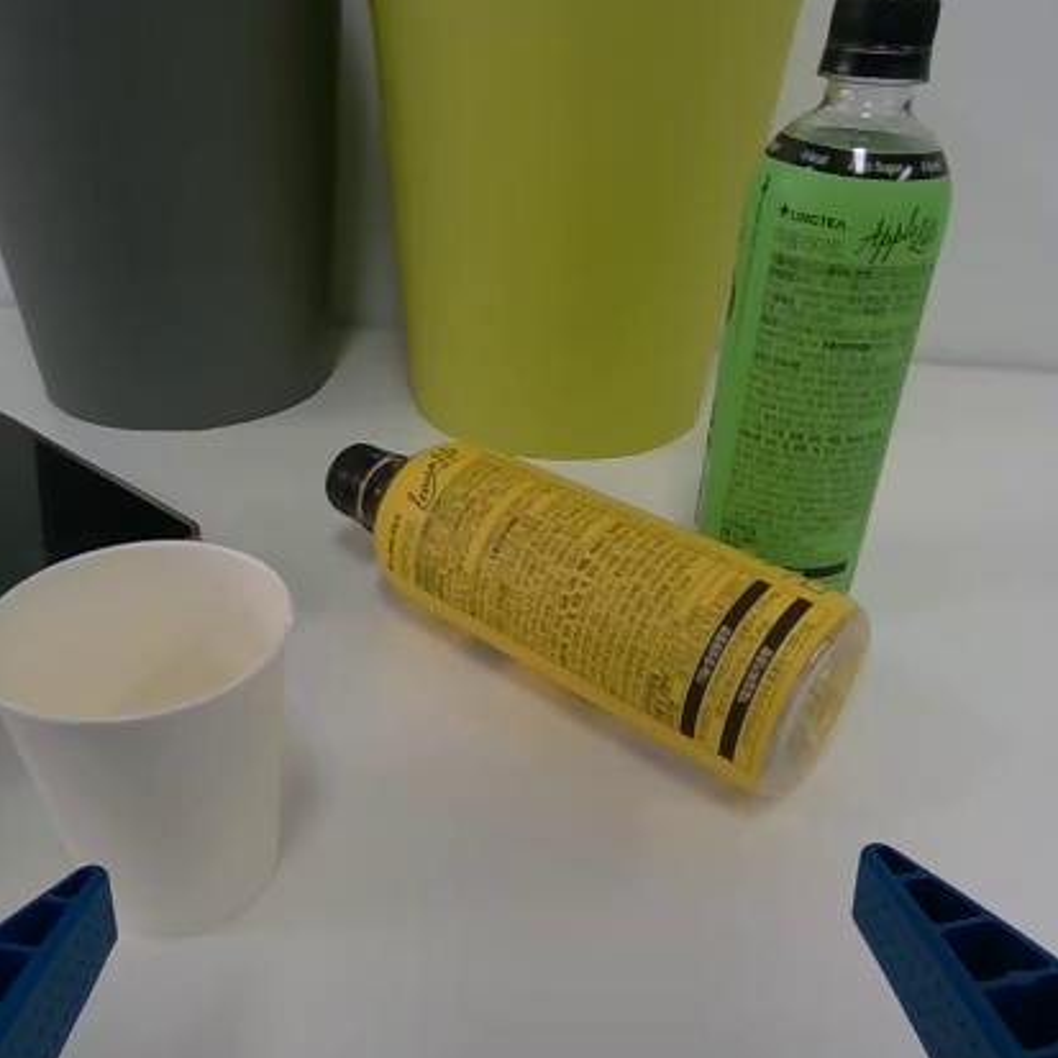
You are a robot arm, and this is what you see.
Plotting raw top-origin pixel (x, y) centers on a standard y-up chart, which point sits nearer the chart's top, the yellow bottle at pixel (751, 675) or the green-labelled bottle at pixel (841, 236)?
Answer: The yellow bottle
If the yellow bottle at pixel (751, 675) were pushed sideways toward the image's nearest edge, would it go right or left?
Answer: Right
